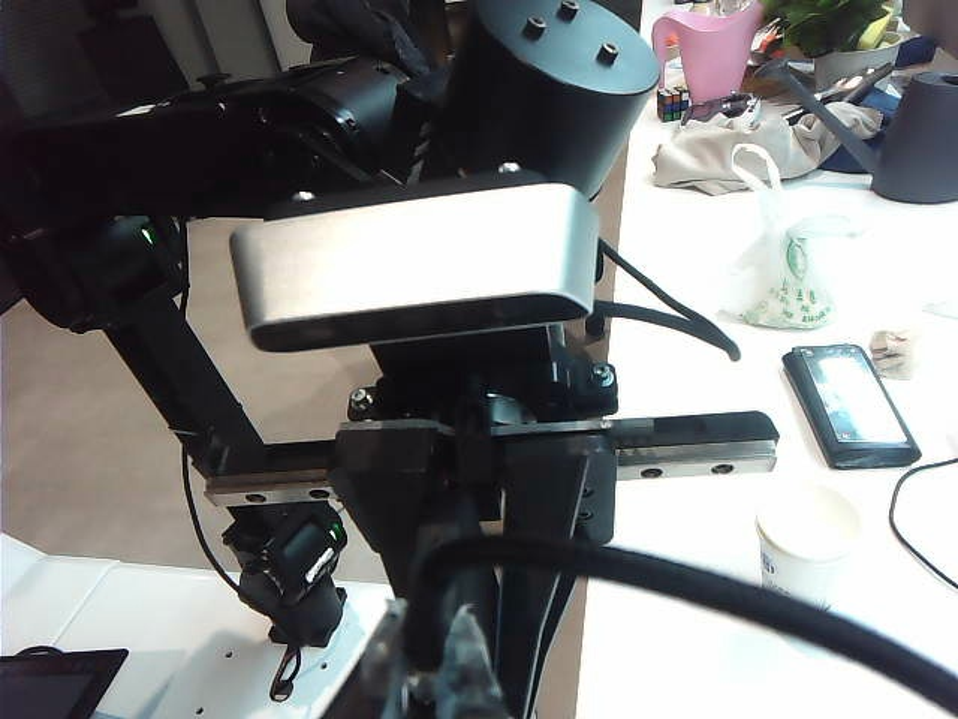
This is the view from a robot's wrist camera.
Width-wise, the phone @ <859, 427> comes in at 0.09 m.
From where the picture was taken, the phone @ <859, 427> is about 0.68 m away.
